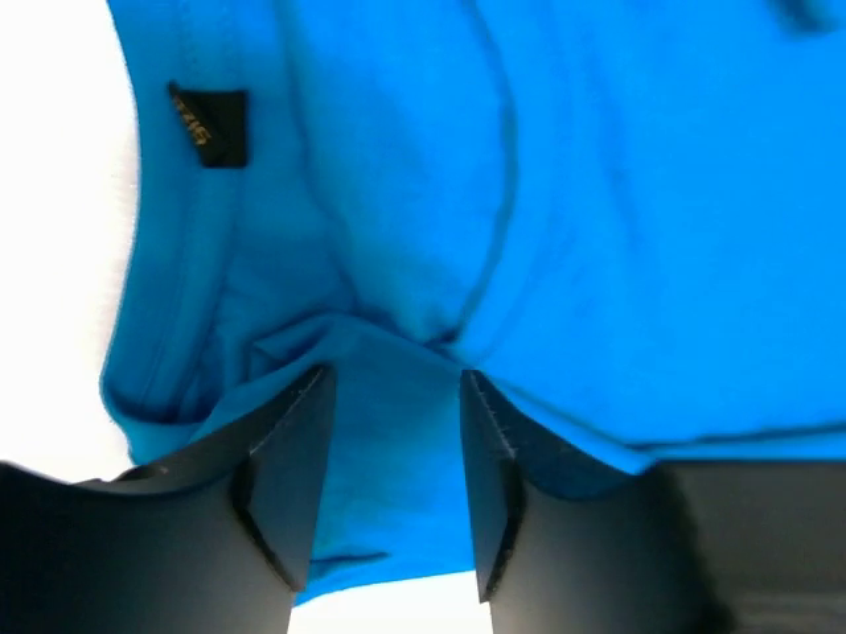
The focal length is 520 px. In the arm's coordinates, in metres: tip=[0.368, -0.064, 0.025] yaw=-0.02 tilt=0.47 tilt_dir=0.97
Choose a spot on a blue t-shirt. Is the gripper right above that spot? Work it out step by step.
Blue t-shirt: at (576, 201)
Spot straight below the gripper: (386, 361)
Offset right in the picture ≈ 0.059 m
Offset up in the picture ≈ 0.045 m
Picture right, in the arm's axes = (cos(yaw), sin(yaw)) = (cos(-0.02), sin(-0.02)) = (1.000, -0.020)
Picture up, in the arm's axes = (-sin(yaw), cos(yaw)) = (0.020, 1.000)
Move = offset right * picture right + offset up * picture up = 0.059 * (1.000, -0.020) + 0.045 * (0.020, 1.000) = (0.060, 0.044) m
New position = tip + move = (0.368, -0.064) + (0.060, 0.044) = (0.428, -0.020) m
Distance to move = sqrt(0.060^2 + 0.044^2) = 0.074 m
Lined up (within 0.02 m)? 0.074 >= 0.02, so no
